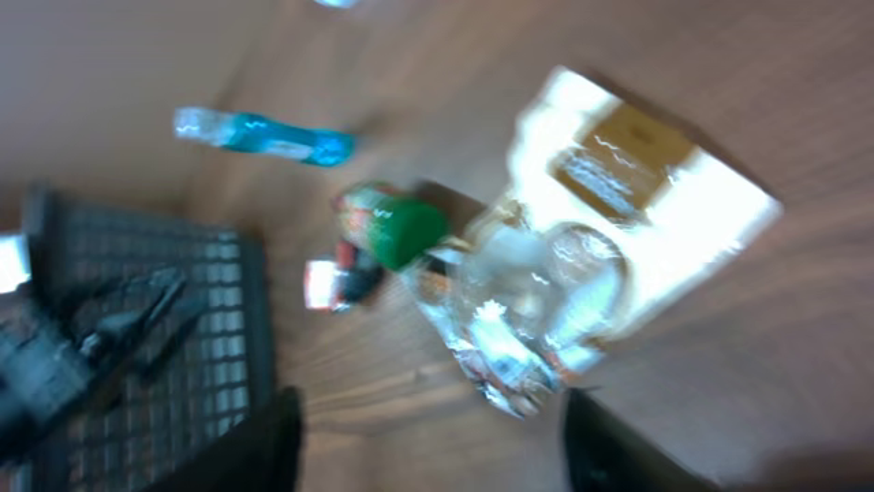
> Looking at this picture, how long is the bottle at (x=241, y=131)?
18.5 centimetres
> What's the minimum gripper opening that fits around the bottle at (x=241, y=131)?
3.8 centimetres
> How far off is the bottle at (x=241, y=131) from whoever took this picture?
45.5 centimetres
